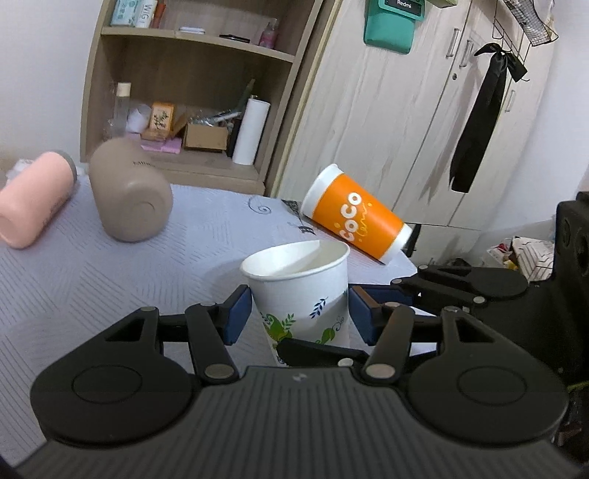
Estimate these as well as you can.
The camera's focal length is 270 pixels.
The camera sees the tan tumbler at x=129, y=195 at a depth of 20.2 cm.
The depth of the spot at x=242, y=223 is 33.4 cm.
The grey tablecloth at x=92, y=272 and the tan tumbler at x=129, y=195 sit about 7.6 cm from each other.
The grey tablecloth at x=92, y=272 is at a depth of 18.7 cm.
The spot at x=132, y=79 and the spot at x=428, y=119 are 91.8 cm apart.
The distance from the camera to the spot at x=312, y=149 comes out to 64.9 cm.
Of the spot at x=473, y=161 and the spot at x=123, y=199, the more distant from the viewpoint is the spot at x=473, y=161.
